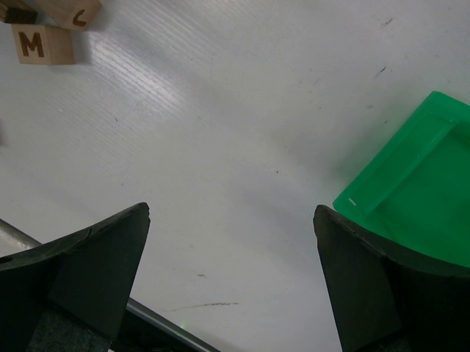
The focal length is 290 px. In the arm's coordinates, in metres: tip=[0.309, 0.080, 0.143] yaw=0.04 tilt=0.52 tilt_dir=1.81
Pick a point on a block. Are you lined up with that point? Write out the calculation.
Block: pixel (41, 44)
Spot straight below the gripper: (252, 144)
Gap right in the image ~ -0.169 m
Gap up in the image ~ 0.087 m
Image right, in the arm's axes = (cos(yaw), sin(yaw)) = (cos(0.04), sin(0.04)) = (0.999, 0.040)
Image up, in the arm's axes = (-sin(yaw), cos(yaw)) = (-0.040, 0.999)
Move = gap right * image right + gap up * image up = -0.169 * (0.999, 0.040) + 0.087 * (-0.040, 0.999) = (-0.172, 0.080) m
Target = tip + move = (0.309, 0.080) + (-0.172, 0.080) = (0.137, 0.160) m
Length of the move = sqrt((-0.172)**2 + 0.080**2) = 0.190 m
Lined up (within 0.02 m)? 0.190 >= 0.02, so no
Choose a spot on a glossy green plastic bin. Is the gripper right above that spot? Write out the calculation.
Glossy green plastic bin: pixel (410, 196)
Spot straight below the gripper: (252, 144)
Gap right in the image ~ 0.151 m
Gap up in the image ~ -0.045 m
Image right, in the arm's axes = (cos(yaw), sin(yaw)) = (cos(0.04), sin(0.04)) = (0.999, 0.040)
Image up, in the arm's axes = (-sin(yaw), cos(yaw)) = (-0.040, 0.999)
Move = gap right * image right + gap up * image up = 0.151 * (0.999, 0.040) + (-0.045) * (-0.040, 0.999) = (0.153, -0.039) m
Target = tip + move = (0.309, 0.080) + (0.153, -0.039) = (0.462, 0.041) m
Length of the move = sqrt(0.153**2 + (-0.039)**2) = 0.158 m
Lined up (within 0.02 m)? 0.158 >= 0.02, so no
